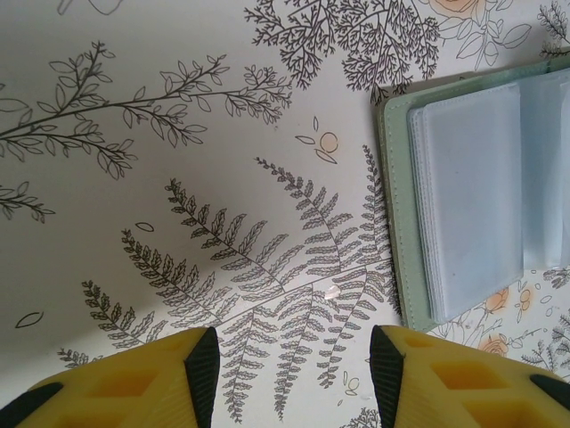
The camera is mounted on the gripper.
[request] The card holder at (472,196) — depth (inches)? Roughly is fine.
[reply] 6 in.
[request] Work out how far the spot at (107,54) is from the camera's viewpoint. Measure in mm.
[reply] 92 mm.
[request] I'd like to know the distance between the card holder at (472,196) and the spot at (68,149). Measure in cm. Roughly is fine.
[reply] 15 cm.
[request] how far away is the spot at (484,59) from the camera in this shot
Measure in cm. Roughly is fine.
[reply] 15 cm.
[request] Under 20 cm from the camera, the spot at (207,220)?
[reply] Yes.
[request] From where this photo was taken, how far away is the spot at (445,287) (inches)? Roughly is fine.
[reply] 6 in.
